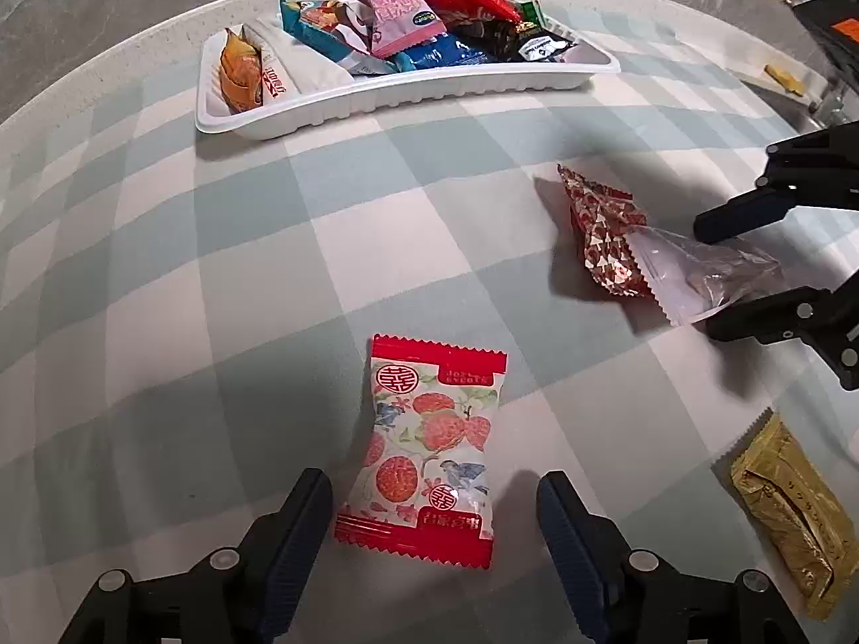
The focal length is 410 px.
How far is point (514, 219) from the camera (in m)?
0.179
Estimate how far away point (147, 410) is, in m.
0.136
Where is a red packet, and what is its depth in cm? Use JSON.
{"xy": [429, 453], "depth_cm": 13.2}
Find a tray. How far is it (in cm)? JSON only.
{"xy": [378, 91], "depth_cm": 18.7}
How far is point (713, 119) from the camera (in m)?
0.253
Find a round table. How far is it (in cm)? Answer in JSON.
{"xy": [80, 320], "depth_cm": 15.0}
